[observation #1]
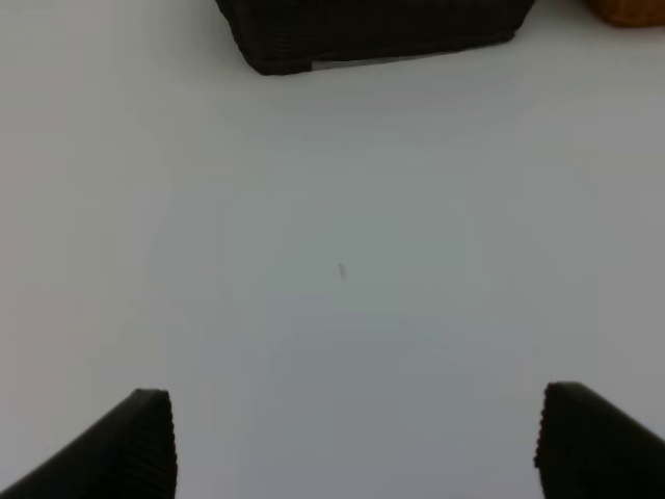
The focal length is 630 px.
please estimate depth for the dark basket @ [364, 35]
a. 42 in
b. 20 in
b
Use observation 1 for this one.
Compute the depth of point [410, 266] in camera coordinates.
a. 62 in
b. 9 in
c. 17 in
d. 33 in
c
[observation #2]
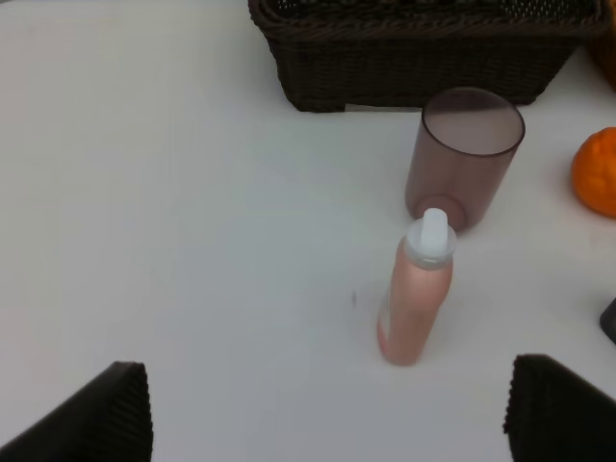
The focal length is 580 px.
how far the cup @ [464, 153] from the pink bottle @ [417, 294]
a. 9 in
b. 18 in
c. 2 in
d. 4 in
d
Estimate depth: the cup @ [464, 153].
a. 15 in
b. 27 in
a
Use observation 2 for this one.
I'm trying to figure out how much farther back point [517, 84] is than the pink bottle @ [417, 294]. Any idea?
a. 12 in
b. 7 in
b
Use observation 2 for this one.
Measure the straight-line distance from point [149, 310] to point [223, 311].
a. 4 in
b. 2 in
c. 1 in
b
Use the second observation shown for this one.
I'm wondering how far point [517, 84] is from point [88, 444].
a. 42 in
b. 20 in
b
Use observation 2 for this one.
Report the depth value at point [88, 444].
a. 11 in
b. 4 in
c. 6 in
b
